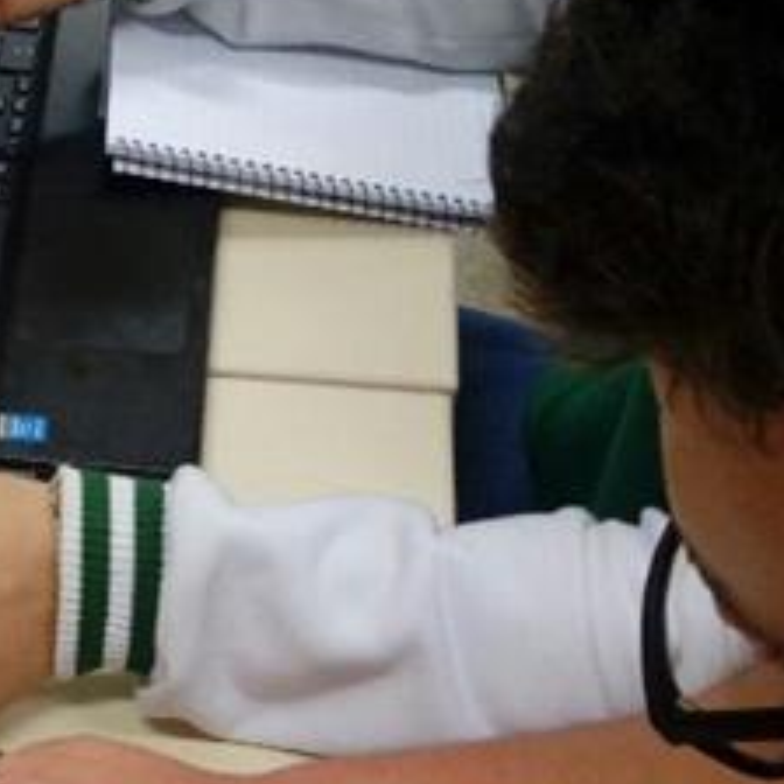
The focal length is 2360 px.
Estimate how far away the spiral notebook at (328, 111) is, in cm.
118.2
